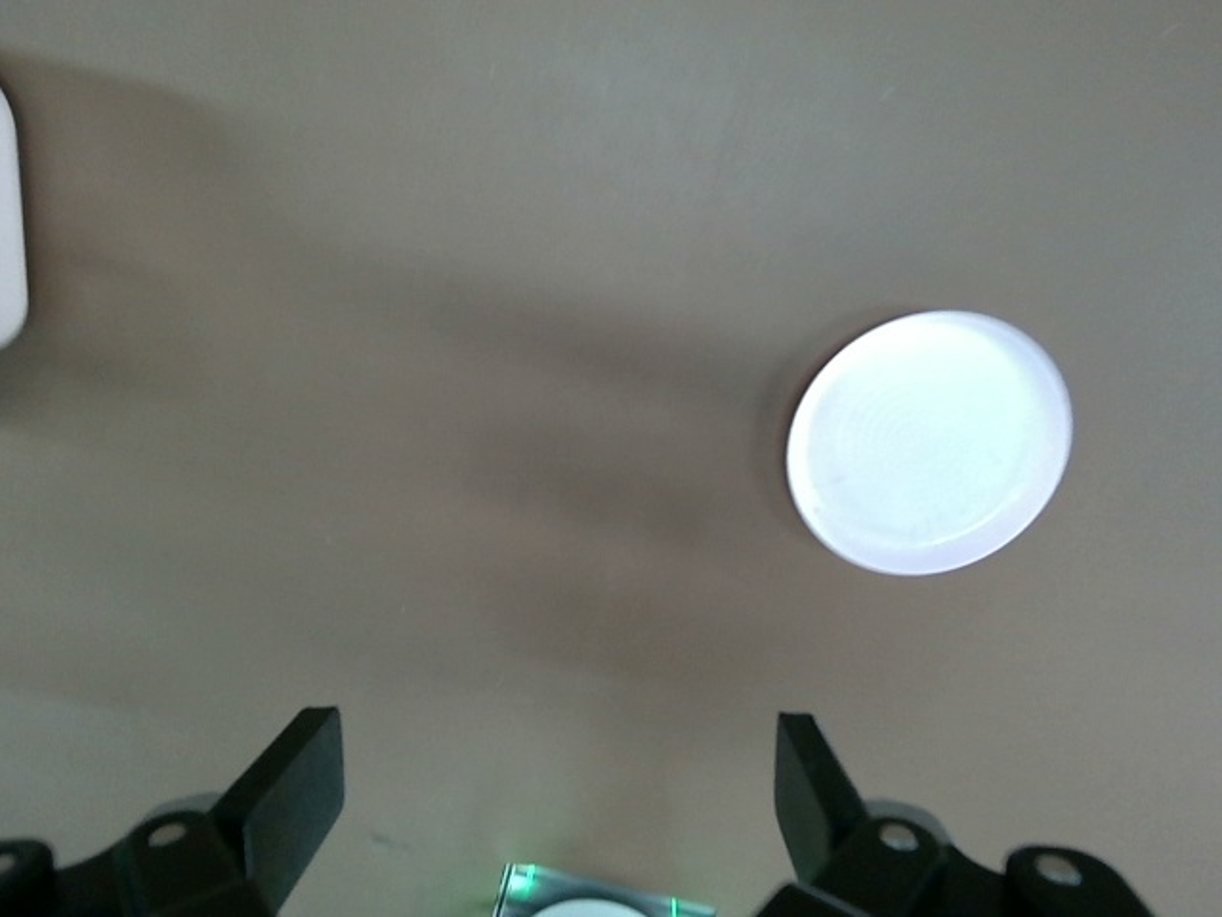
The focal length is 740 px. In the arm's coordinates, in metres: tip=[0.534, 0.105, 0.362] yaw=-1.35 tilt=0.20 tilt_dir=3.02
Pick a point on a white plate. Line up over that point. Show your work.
White plate: pixel (930, 434)
Going straight down, the gripper lands at: (630, 389)
Offset right in the picture ≈ 0.210 m
Offset up in the picture ≈ -0.030 m
Picture right, in the arm's axes = (cos(yaw), sin(yaw)) = (cos(-1.35), sin(-1.35)) = (0.219, -0.976)
Picture up, in the arm's axes = (-sin(yaw), cos(yaw)) = (0.976, 0.219)
Move = offset right · picture right + offset up · picture up = 0.210 · (0.219, -0.976) + (-0.030) · (0.976, 0.219) = (0.017, -0.212) m
Target = tip + move = (0.534, 0.105) + (0.017, -0.212) = (0.551, -0.107) m
Distance to move = √(0.017² + (-0.212)²) = 0.213 m
Lined up to begin with (within 0.02 m)? 0.213 ≥ 0.02, so no
